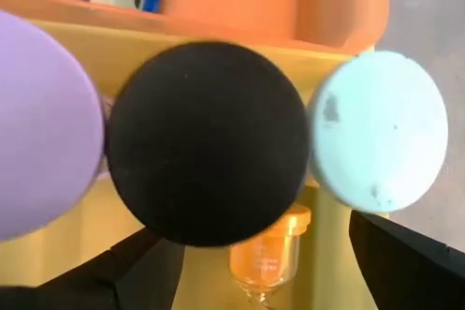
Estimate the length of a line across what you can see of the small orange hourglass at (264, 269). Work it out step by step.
True span ≈ 3.2 cm
Edges: (229, 264), (294, 275)
Apparent span = √((294 - 229)² + (275 - 264)²) = 66 px
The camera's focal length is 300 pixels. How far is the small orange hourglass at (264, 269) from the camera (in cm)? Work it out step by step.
Depth = focal length · true span / apparent span = 300 · 3.2 / 66 = 14.5 cm
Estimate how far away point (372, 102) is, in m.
0.08
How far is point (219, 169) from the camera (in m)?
0.07
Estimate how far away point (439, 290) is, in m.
0.07
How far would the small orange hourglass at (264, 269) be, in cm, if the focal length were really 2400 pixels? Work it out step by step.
Depth = focal length · true span / apparent span = 2400 · 3.2 / 66 = 116.4 cm
